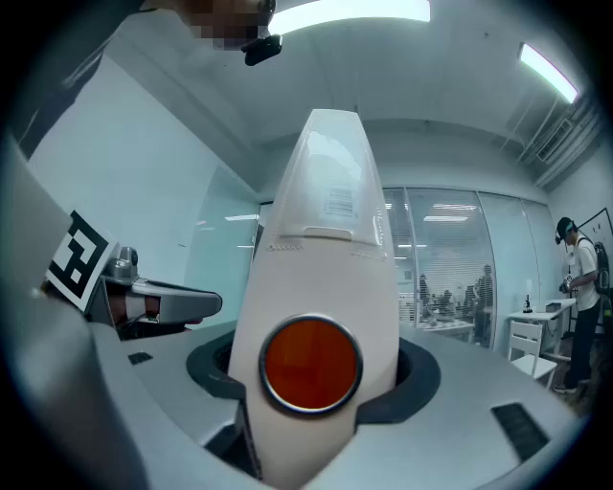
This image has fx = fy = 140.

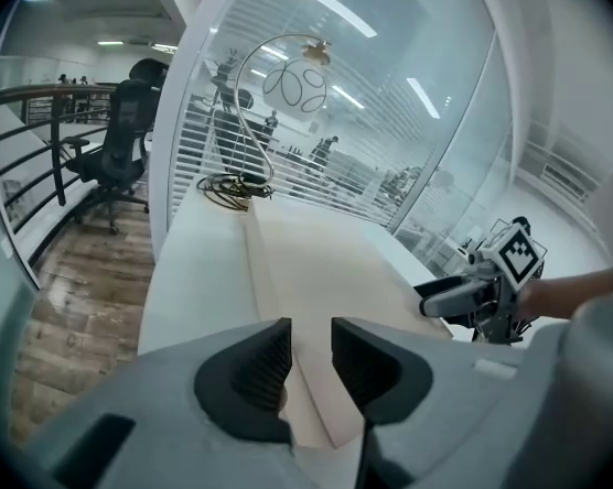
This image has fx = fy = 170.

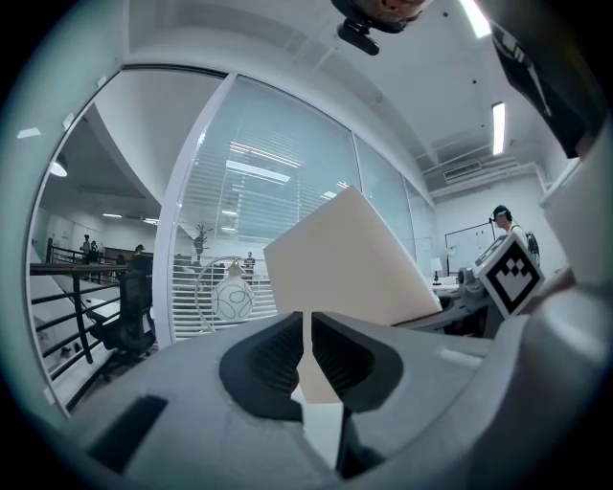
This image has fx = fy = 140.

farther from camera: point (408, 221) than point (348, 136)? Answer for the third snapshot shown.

Yes

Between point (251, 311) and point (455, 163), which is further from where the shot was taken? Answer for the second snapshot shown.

Point (455, 163), by depth.

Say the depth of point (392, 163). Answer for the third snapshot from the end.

It's about 1.63 meters away.

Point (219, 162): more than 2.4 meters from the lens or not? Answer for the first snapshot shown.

No

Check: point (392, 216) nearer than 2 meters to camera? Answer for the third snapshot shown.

Yes

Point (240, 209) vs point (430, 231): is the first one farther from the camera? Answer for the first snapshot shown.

Yes

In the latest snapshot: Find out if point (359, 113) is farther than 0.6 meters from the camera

Yes

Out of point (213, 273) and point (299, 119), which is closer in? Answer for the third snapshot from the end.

Point (213, 273), it seems.

